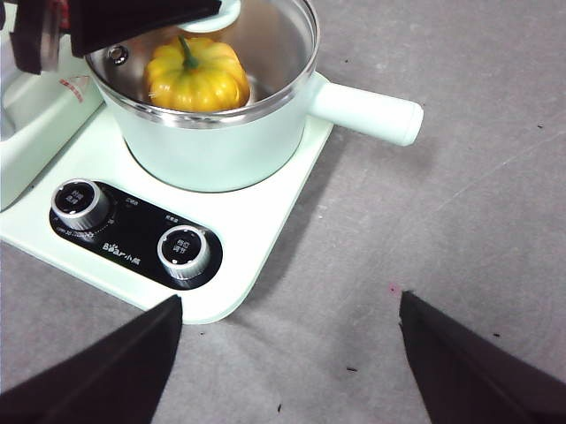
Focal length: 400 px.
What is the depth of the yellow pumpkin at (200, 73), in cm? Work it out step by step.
Real span: about 7.7 cm
Edge pixels: (145, 73), (245, 73)
Span in pixels = 245 - 145 = 100 px
Depth = focal length * real span / span in pixels = 400 * 7.7 / 100 = 30.8 cm
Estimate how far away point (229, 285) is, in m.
0.280
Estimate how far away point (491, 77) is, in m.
0.471
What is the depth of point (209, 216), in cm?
30.5
